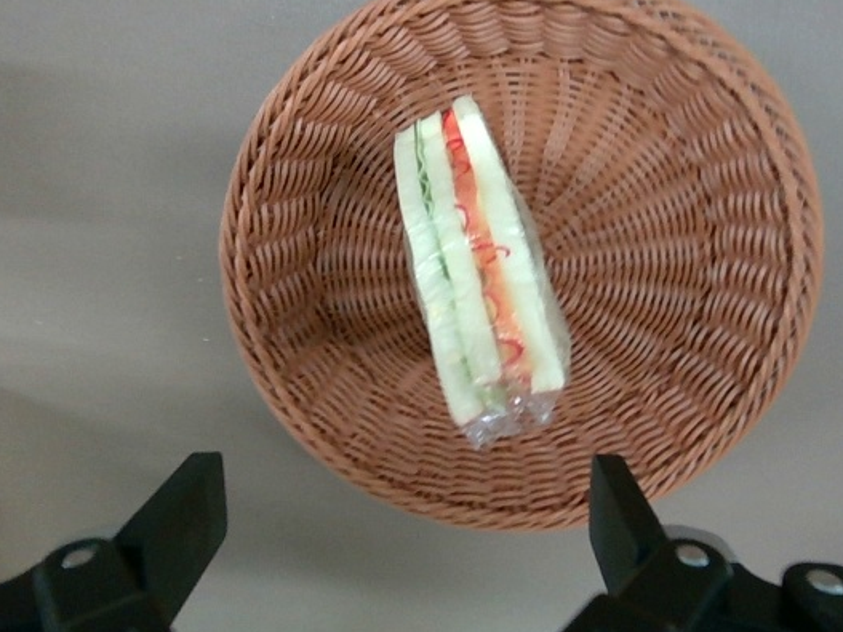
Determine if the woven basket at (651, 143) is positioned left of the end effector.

No

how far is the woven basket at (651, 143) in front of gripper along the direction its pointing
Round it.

7 inches

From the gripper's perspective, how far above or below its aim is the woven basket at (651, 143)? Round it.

Up 3 inches

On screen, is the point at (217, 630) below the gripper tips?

Yes

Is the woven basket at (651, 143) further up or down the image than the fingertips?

Up

